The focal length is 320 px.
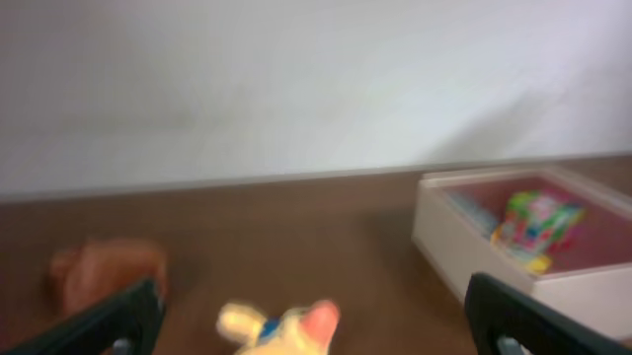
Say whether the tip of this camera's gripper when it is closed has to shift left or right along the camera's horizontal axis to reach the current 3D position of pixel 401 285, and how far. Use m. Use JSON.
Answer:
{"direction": "right", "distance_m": 0.096}

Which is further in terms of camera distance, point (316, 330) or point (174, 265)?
point (174, 265)

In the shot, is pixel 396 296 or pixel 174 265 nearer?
pixel 396 296

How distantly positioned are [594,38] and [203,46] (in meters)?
0.72

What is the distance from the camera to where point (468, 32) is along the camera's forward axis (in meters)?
0.56

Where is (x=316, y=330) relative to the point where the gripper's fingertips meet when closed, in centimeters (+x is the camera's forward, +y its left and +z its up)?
(15.5, 0.0, -8.6)

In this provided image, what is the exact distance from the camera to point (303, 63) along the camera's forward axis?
54.2 centimetres

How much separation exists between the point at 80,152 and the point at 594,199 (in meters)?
0.76

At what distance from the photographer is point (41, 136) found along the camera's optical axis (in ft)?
1.73

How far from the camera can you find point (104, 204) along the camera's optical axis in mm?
535

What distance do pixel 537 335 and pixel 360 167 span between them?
0.58m

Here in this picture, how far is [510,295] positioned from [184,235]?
44.7 cm

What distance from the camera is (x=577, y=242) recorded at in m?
0.40

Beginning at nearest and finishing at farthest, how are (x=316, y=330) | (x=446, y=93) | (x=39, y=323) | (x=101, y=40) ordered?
(x=316, y=330), (x=39, y=323), (x=101, y=40), (x=446, y=93)

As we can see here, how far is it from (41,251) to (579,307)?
0.60 meters

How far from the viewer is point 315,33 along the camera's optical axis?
52.6 centimetres

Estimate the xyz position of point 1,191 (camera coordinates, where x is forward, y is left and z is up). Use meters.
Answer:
(0.554, 0.551, -0.024)

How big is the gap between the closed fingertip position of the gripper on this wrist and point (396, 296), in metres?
0.28

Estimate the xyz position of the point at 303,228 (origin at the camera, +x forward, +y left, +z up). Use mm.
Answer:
(468, 20, -73)

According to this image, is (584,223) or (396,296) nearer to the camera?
(396,296)

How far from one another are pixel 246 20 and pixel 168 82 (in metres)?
0.16

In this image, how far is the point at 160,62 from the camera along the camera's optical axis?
20.03 inches

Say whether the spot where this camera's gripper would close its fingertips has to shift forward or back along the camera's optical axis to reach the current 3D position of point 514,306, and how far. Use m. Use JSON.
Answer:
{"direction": "back", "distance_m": 0.022}

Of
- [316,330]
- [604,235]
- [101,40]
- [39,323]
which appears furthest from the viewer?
[101,40]

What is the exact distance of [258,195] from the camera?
55.9cm

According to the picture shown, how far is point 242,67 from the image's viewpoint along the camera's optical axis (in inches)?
20.88

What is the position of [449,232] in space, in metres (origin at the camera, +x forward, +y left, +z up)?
(0.350, -0.145, -0.060)
